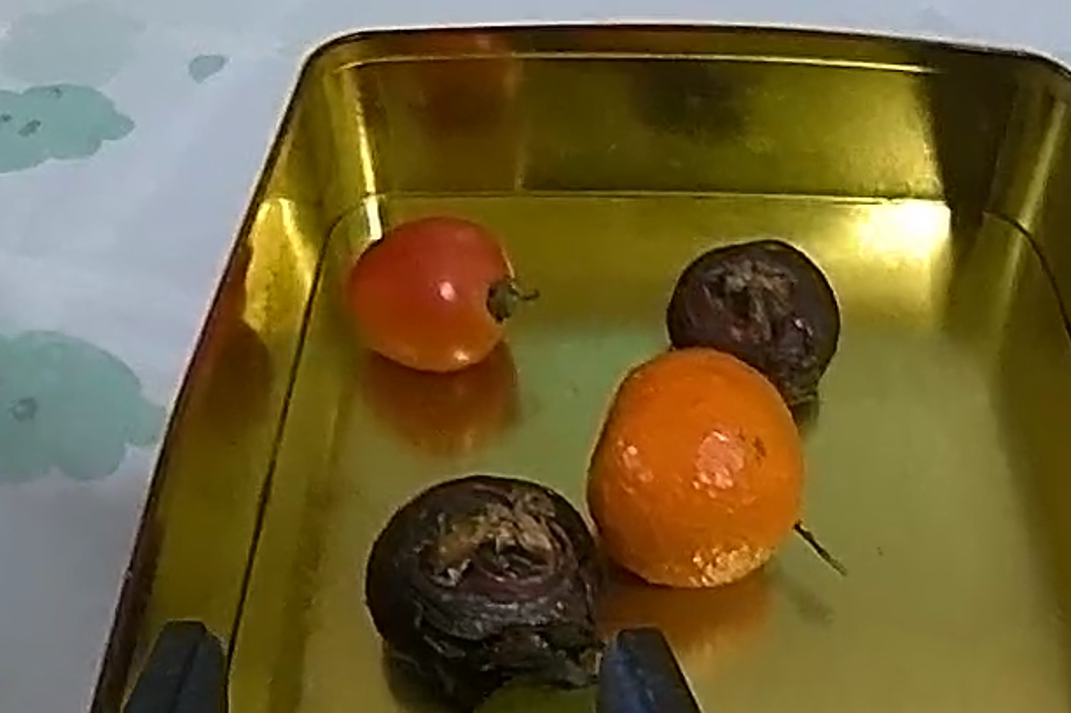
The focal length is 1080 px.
Input: Do you know how wide the small red tomato near (434,289) is (m)? Answer in a sentence.
Output: A gripper closing on the small red tomato near (434,289) needs an opening of about 0.033 m.
Input: Determine the distance from the bright orange mandarin near (696,486) to the small red tomato near (434,289). Answer in m. Answer in a sentence.
Output: The Euclidean distance from the bright orange mandarin near (696,486) to the small red tomato near (434,289) measures 0.069 m.
